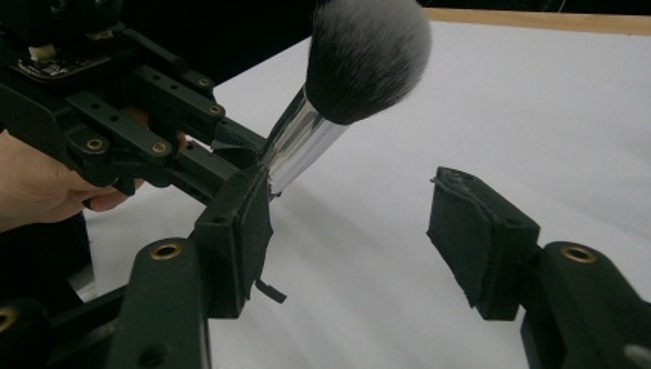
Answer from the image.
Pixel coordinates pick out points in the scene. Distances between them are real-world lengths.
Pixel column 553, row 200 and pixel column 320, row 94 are 17 centimeters apart.
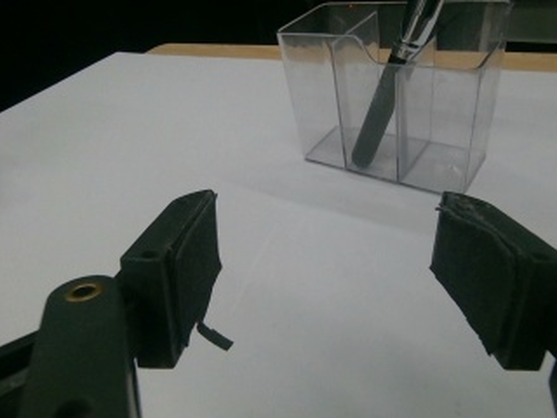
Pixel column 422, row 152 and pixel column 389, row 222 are 5 centimeters apart.
